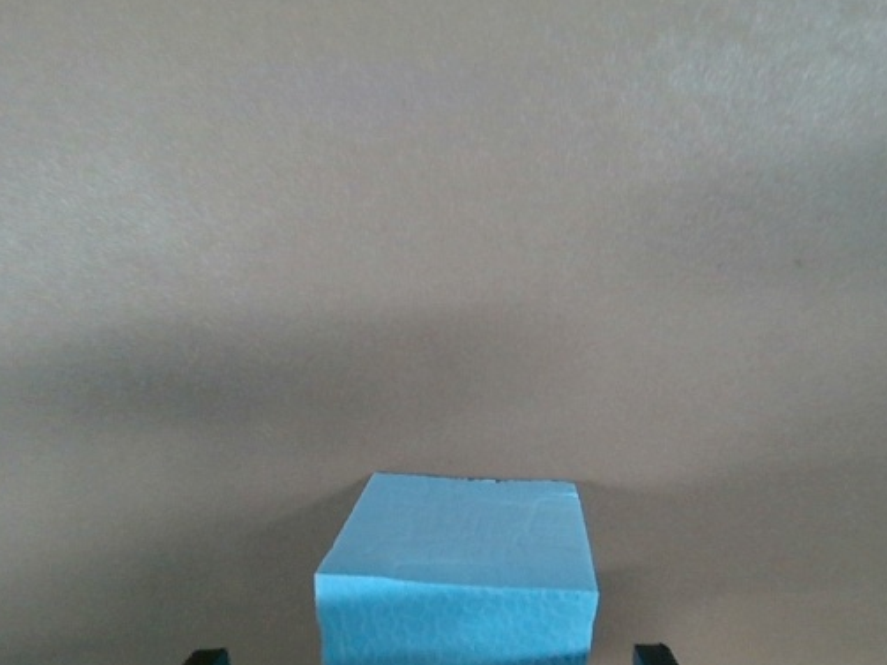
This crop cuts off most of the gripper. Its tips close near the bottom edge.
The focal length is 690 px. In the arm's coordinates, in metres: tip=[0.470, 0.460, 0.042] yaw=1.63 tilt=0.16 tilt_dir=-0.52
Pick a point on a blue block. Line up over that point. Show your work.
Blue block: pixel (452, 642)
Spot straight below the gripper: (433, 660)
Gap right in the image ≈ 0.007 m
Gap up in the image ≈ 0.017 m
Image right, in the arm's axes = (cos(yaw), sin(yaw)) = (cos(1.63), sin(1.63)) = (-0.059, 0.998)
Image up, in the arm's axes = (-sin(yaw), cos(yaw)) = (-0.998, -0.059)
Move = gap right · image right + gap up · image up = 0.007 · (-0.059, 0.998) + 0.017 · (-0.998, -0.059) = (-0.017, 0.006) m
New position = tip + move = (0.470, 0.460) + (-0.017, 0.006) = (0.453, 0.466) m
Distance to move = √((-0.017)² + 0.006²) = 0.018 m
Lined up before moving (within 0.02 m)? 0.018 < 0.02, so yes
